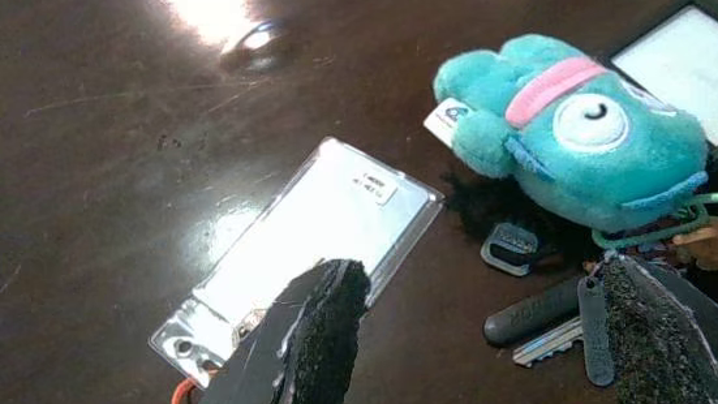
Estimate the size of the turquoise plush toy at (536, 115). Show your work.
Physical size ~ 10.4 cm
Opposite edges: (442, 65), (690, 197)
Apparent size = sqrt((690 - 442)**2 + (197 - 65)**2) = 281 px
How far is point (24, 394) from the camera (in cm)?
20.4
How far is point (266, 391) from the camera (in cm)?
7.0
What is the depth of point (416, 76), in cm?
26.3
